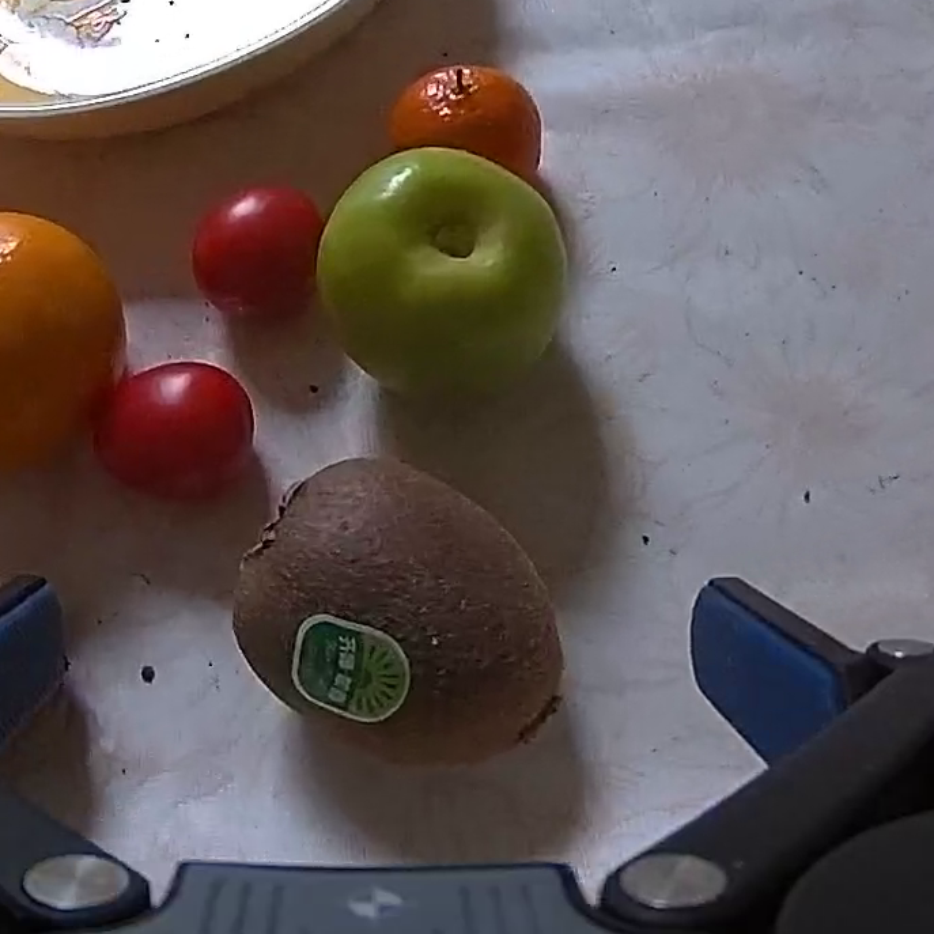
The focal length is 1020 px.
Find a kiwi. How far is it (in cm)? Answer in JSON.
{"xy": [399, 608], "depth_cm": 16.5}
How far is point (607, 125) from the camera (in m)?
0.26
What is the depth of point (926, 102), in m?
0.25
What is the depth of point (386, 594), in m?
0.17
